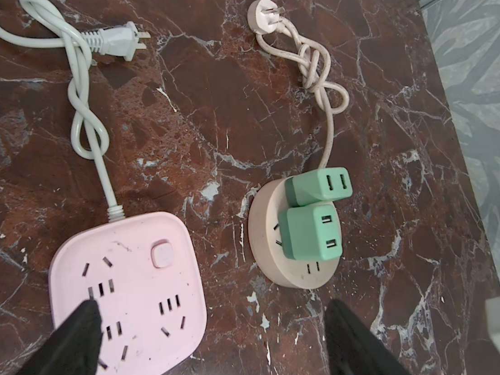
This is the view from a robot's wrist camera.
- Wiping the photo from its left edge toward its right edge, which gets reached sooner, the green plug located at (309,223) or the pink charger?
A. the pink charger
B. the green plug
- A
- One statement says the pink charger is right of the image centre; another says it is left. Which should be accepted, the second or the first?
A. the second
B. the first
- A
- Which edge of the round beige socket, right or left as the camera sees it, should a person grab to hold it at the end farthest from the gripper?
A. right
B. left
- A
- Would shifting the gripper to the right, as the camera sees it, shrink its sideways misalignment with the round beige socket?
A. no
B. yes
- B
